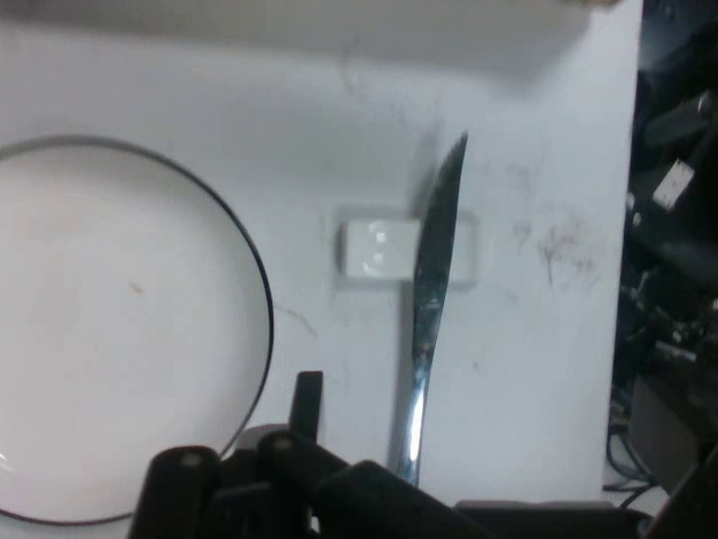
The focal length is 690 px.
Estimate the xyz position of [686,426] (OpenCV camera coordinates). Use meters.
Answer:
(0.066, 0.032, 0.142)

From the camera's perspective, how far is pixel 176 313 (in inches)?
13.52

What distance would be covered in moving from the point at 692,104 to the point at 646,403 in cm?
61.8

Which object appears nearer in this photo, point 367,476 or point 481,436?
point 367,476

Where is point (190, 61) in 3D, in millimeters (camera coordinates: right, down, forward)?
(-85, -105, 352)

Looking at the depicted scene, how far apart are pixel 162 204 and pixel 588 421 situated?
0.241m

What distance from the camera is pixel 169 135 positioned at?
1.147 ft

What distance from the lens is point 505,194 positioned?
35.9 cm

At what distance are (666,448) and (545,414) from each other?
211 mm

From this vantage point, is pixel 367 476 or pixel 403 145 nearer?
pixel 367 476

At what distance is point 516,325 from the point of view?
0.357 metres

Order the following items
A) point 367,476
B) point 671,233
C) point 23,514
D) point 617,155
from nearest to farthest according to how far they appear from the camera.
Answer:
point 367,476 < point 23,514 < point 617,155 < point 671,233

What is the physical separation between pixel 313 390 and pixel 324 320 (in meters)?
0.190

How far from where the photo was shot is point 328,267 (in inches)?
13.88

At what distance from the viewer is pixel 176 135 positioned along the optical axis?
35.0 centimetres

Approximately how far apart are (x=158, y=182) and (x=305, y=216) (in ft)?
0.238

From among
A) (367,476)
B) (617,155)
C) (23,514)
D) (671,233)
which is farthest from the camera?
(671,233)

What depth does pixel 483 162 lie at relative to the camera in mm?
359

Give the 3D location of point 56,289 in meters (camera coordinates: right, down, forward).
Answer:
(-0.146, 0.010, 0.339)

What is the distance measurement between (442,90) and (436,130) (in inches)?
0.83

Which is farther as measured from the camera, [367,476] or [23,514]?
[23,514]

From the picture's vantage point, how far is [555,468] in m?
0.357

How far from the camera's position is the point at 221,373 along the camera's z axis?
13.52 inches
